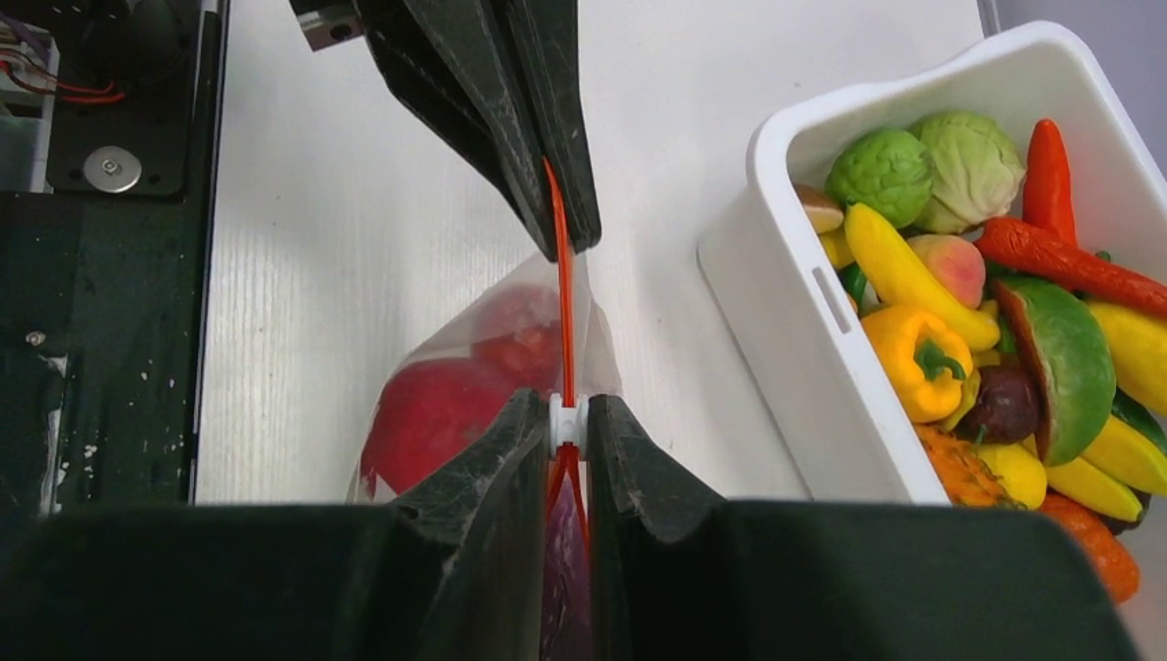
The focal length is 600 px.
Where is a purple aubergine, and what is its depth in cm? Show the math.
Position in the image: (1002, 416)
Edges: (992, 443), (1019, 368)
Size in pixels = √((1019 - 992)² + (443 - 368)²) = 80 px
Real size ≈ 5.7 cm
Distance = focal length × real size / size in pixels = 600 × 5.7 / 80 = 42.8 cm
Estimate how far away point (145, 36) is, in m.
0.345
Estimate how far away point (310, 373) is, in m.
0.374
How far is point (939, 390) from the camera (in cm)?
38.6
